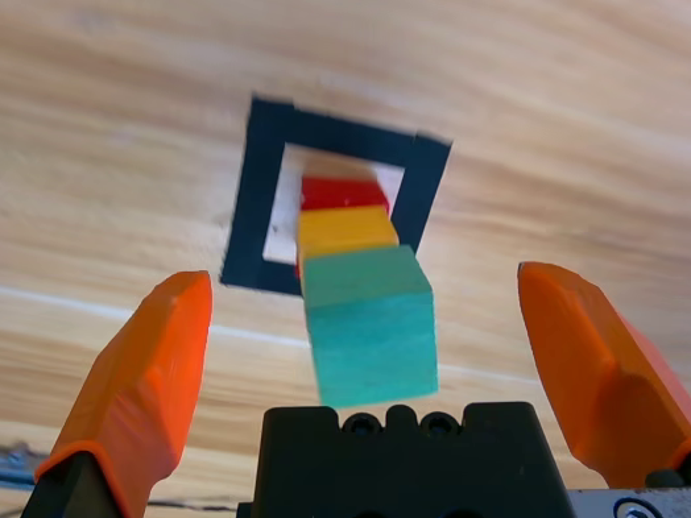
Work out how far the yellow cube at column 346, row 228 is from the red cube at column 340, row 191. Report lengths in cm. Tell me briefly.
5.5cm
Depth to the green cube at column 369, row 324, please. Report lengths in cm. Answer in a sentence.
That's 16.5cm.
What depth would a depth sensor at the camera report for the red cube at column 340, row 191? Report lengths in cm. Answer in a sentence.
I'd estimate 27.0cm.
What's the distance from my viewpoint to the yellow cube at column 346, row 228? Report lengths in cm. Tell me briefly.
About 22.0cm from the camera.
